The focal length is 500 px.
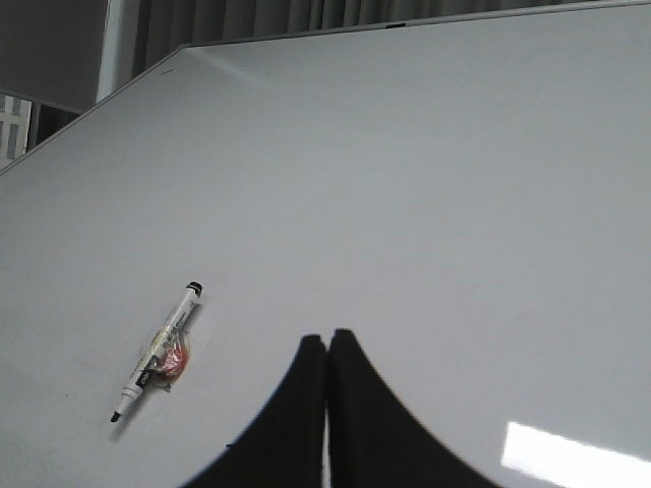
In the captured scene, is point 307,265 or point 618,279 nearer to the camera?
point 618,279

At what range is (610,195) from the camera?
41.8cm

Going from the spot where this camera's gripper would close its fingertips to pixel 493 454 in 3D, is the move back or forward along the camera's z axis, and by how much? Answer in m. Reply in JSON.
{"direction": "forward", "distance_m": 0.192}

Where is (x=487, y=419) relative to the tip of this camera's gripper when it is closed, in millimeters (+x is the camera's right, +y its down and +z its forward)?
(102, 89, 208)

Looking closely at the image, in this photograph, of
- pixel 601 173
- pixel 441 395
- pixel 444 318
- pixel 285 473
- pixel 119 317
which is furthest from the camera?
pixel 119 317

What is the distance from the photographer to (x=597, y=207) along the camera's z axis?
1.357 ft

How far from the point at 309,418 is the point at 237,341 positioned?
1.236 feet

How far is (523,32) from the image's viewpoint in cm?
67.7

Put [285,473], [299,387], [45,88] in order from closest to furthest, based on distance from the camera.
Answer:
[285,473] → [299,387] → [45,88]

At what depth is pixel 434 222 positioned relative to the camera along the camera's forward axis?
1.526ft

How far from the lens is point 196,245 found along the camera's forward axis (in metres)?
0.562

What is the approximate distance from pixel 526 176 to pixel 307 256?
22.0cm

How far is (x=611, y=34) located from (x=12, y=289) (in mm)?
785

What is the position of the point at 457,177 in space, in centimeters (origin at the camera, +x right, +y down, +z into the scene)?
(12.8, -5.6, 50.1)

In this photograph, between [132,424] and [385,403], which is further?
[132,424]

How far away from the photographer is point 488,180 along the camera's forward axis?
1.580ft

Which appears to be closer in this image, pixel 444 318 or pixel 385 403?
pixel 385 403

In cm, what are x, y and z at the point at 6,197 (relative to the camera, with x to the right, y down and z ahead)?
(-53.6, -5.9, 83.4)

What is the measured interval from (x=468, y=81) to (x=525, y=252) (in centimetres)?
30.5

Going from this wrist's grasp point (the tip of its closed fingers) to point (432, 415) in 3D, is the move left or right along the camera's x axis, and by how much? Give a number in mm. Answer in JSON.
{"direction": "right", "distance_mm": 69}

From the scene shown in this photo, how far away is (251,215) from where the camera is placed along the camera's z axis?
57.1cm

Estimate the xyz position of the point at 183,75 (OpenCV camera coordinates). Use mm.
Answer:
(-301, -325, 1033)

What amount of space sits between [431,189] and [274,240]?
17.1cm

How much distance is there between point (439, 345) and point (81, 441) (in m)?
0.303

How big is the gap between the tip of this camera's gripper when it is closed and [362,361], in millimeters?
20

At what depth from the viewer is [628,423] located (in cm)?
29.7

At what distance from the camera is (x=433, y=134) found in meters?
0.570
